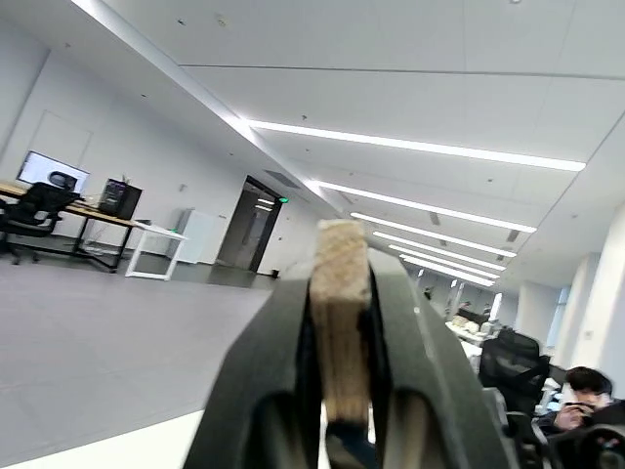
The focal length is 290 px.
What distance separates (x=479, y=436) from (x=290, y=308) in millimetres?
41

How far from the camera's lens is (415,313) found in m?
0.064

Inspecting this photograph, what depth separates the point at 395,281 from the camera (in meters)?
0.072

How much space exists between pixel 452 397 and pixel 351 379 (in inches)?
1.18

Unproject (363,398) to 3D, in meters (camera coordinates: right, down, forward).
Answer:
(0.010, 0.039, 0.078)

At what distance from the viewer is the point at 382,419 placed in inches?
2.37

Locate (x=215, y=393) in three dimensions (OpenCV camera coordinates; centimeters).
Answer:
(-2.0, 2.7, 5.5)

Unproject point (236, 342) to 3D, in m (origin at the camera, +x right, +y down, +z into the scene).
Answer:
(-0.019, 0.020, 0.064)

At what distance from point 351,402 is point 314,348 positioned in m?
0.022

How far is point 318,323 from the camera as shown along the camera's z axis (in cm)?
6.8

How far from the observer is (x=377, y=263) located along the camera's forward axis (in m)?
0.080

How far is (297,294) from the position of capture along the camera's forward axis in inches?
2.74

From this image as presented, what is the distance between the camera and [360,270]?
0.246 ft

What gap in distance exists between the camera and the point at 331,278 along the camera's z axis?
0.072 m

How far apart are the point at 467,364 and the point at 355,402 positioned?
3.4 cm

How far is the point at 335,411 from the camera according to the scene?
82 mm

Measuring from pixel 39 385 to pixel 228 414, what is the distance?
1.965m

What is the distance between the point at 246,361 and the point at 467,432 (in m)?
0.040
